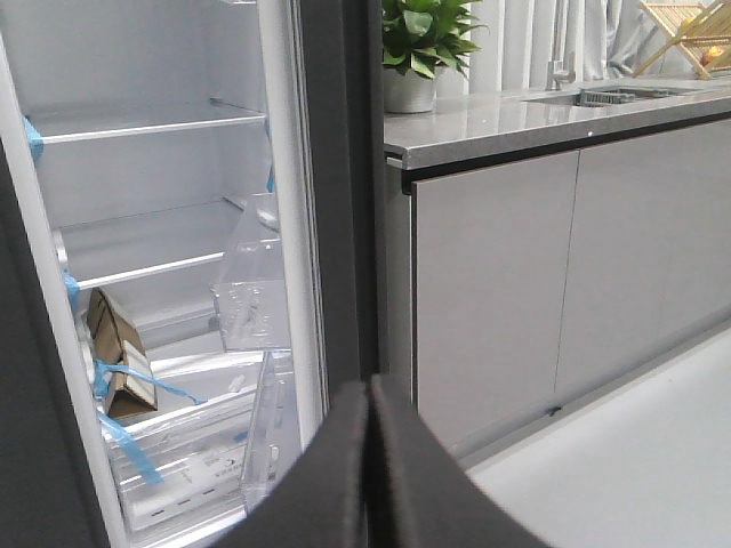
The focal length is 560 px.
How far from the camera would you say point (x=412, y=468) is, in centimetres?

Depth: 7.9 cm.

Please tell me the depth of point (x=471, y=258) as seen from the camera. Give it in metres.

The camera is 1.168 m from point (x=471, y=258).

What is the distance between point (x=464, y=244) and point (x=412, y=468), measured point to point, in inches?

Roughly 42.7 in.

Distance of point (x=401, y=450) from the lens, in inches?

It's 3.3 in away.

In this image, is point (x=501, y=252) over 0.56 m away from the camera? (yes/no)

yes

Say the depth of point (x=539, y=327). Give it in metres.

Close to 1.371 m.

